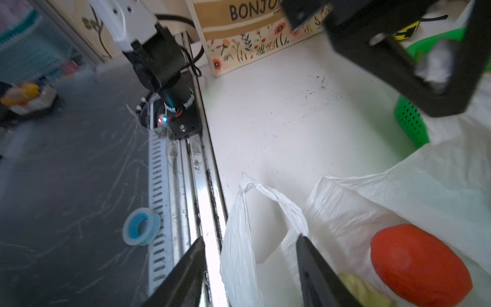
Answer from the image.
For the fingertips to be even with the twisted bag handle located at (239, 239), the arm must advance 6 cm.
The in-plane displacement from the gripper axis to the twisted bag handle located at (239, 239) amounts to 1 cm left and 7 cm down.
